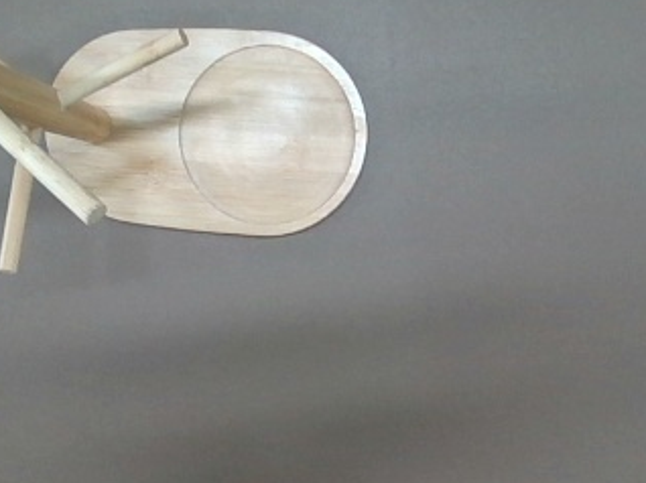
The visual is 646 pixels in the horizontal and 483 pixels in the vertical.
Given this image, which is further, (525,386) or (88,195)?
(525,386)

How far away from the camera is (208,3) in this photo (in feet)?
1.801

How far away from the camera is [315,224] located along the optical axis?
56.0cm

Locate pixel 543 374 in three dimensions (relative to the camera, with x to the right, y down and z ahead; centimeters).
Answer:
(16.1, 9.8, 57.4)

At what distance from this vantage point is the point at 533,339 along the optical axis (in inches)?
22.52

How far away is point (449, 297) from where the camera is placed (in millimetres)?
568

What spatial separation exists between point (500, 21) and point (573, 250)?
0.166 metres

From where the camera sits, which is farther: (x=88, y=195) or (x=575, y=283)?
(x=575, y=283)

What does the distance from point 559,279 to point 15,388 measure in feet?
1.318

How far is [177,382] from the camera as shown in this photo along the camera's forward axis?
0.563 meters

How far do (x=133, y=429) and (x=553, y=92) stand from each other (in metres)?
0.382

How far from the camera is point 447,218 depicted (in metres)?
0.564

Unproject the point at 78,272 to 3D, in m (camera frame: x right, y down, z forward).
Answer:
(-0.174, 0.023, 0.556)

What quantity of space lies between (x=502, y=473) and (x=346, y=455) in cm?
11.9

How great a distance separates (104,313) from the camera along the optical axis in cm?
55.8

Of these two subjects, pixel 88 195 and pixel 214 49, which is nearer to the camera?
pixel 88 195

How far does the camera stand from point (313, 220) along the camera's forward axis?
555 mm

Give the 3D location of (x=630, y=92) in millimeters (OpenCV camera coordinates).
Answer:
(212, -102, 564)

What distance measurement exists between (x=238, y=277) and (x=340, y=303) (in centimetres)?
7.5

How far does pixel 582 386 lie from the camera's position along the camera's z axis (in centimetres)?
57.6

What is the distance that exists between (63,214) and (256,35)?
0.594 ft
